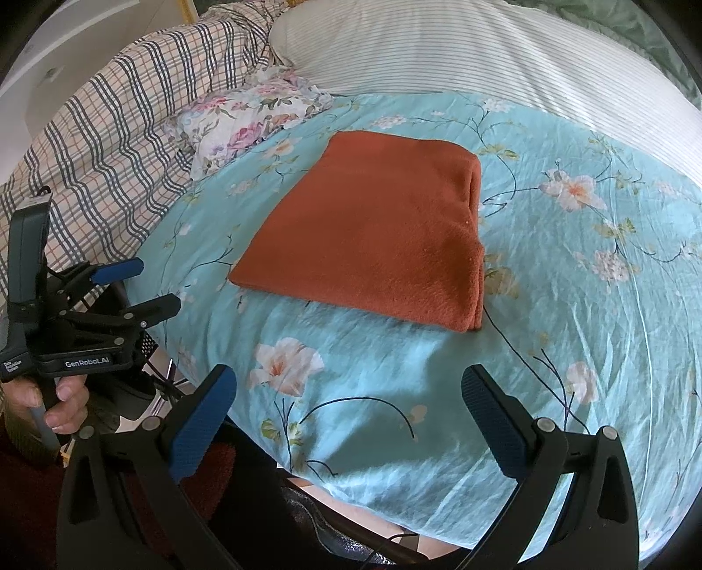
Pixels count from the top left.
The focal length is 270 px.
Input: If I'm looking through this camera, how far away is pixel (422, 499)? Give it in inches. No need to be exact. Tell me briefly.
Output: Pixel (422, 499) appears at a camera distance of 5 inches.
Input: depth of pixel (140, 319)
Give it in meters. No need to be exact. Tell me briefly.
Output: Measured from the camera, pixel (140, 319) is 0.15 meters away.
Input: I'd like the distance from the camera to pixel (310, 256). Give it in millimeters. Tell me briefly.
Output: Looking through the camera, pixel (310, 256) is about 247 millimeters away.
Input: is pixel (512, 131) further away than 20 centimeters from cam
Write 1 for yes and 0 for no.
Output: 1
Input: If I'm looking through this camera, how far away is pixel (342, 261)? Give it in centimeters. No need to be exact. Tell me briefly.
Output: In this image, the depth of pixel (342, 261) is roughly 23 centimeters.
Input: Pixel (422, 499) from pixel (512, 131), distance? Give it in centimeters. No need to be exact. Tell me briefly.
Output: A string stretched from pixel (422, 499) to pixel (512, 131) would measure 55 centimeters.
